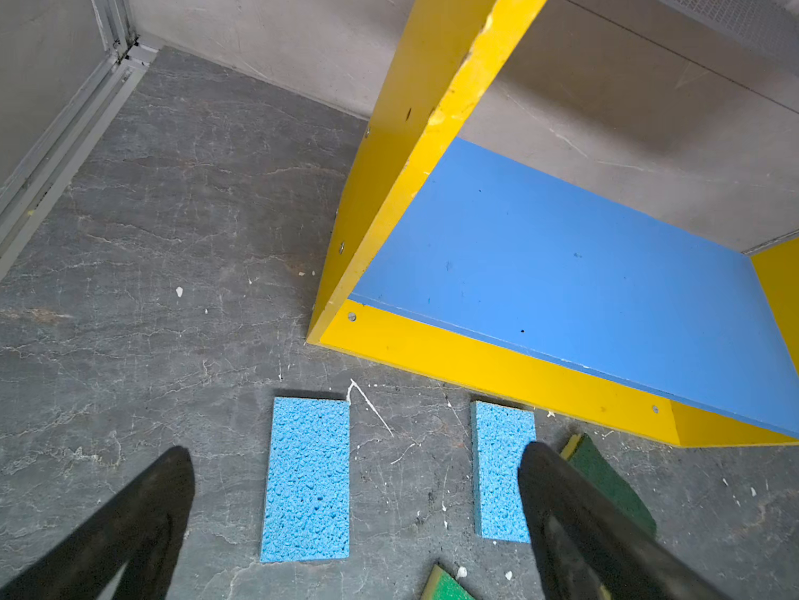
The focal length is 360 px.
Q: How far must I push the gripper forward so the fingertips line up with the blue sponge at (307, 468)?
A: 0.155 metres
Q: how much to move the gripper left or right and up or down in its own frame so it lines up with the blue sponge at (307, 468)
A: 0.044 metres to the left and 0.216 metres down
